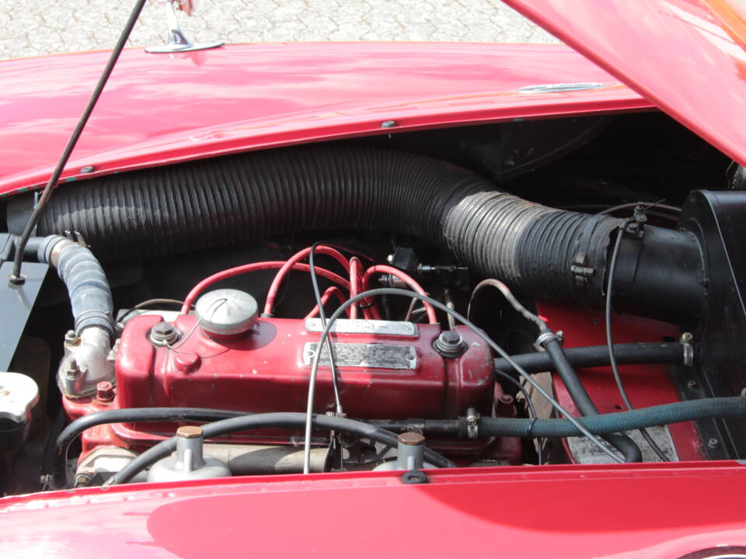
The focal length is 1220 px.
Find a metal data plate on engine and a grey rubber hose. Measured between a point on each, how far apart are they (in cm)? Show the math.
Metal data plate on engine: pixel (364, 355), depth ≈ 128.5 cm
Grey rubber hose: pixel (78, 279), depth ≈ 137.3 cm
Offset in the image plane ≈ 33.4 cm
Depth offset = 137.3 − 128.5 = 8.8 cm
Total distance = √(offset in the image plane² + depth offset²) = √(33.4² + 8.8²) = 34.5 cm
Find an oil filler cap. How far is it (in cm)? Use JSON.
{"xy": [226, 312], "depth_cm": 126.8}
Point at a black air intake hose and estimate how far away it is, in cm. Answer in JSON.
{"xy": [339, 202], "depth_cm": 160.0}
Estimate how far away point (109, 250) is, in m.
1.520
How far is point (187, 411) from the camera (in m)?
1.237
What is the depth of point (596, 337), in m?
1.476
